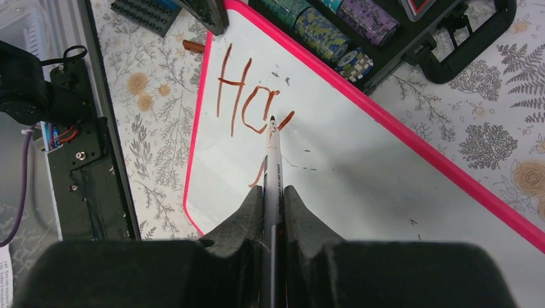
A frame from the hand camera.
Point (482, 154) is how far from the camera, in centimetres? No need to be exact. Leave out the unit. 34
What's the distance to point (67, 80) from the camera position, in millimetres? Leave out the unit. 486
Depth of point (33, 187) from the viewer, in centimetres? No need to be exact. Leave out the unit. 48
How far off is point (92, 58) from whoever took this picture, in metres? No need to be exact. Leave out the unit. 0.50
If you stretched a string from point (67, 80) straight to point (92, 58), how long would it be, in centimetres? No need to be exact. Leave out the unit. 6
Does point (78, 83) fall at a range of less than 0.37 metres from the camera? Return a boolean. False
